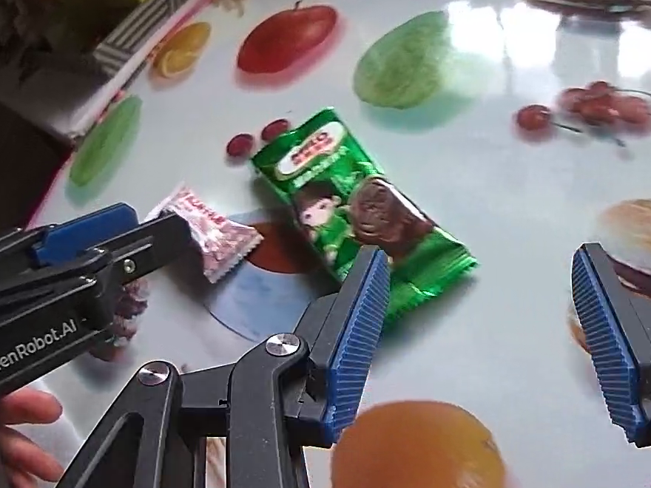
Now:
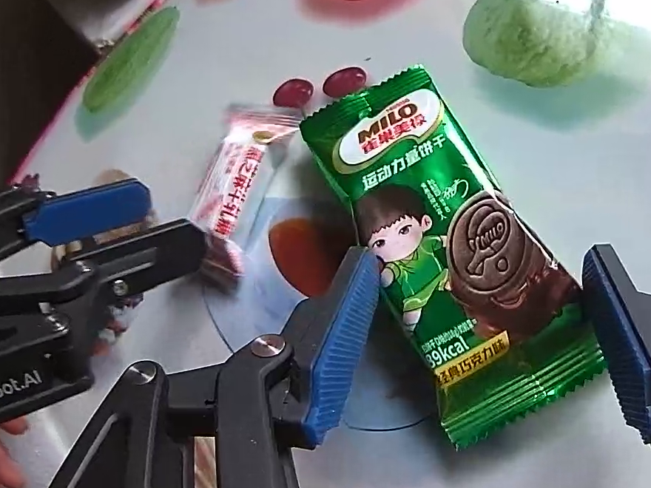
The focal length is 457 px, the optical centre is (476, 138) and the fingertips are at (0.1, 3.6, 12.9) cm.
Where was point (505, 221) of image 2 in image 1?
[385, 191]
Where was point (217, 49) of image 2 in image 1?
[175, 124]
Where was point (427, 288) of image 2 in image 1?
[338, 237]
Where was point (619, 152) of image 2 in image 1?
[464, 140]
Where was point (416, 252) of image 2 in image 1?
[331, 218]
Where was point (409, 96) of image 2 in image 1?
[322, 128]
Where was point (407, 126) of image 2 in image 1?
[321, 146]
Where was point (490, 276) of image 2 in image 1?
[377, 224]
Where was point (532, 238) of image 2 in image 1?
[403, 199]
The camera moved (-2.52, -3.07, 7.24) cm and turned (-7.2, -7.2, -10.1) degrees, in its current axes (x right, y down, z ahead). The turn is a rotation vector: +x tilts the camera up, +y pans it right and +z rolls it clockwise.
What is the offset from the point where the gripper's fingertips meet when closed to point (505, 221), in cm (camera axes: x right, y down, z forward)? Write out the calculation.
In image 1: (385, 191)
Lens distortion: small
Without the rotation = (385, 191) rotated by (7.2, 7.2, 10.1) degrees = (441, 122)
Shift in y = 122 - 221 = -99 px
Pixels from centre = 122 - 138 = -16 px
Depth = (focal length * move down - pixels from centre * move ahead) / shift = (457 * (-3.07) - (-16) * 7.24) / (-99) = (-1402.99 - (-115.84)) / (-99) = -1287.15 / (-99) = 13.0 cm
Right of the camera = (x - centre x) * depth / focal length = (505 - 476) * 13.0 / 457 = 0.8 cm
Down from the camera = (y - centre y) * depth / focal length = (221 - 138) * 13.0 / 457 = 2.4 cm
From the fingertips = (right, down, depth) - fingertips = (0.8, 2.4, 13.0) - (0.1, 3.6, 12.9) = (0.7, -1.2, 0.1) cm
Would the fingertips close on that exact spot? maybe
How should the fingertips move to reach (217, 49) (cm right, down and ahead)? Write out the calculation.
In image 1: (175, 124)
Lens distortion: too large to triangulate
Depth by eye ≈ 21.9 cm
Right of the camera ≈ -14.3 cm
Down from the camera ≈ -4.9 cm
From the fingertips = (right, down, depth) - fingertips = (-14.3, -4.9, 21.9) - (0.1, 3.6, 12.9) = (-14.4, -8.5, 9.0) cm
Would the fingertips close on that exact spot? no
